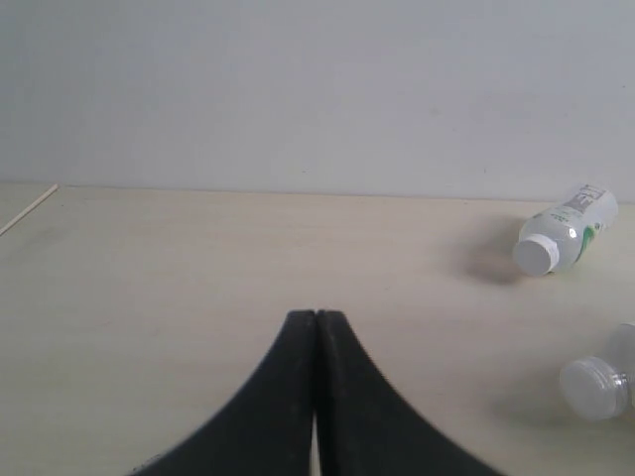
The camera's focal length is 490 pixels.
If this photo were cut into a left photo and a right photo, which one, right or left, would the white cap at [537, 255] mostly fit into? right
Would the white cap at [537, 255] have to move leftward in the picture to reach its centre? yes
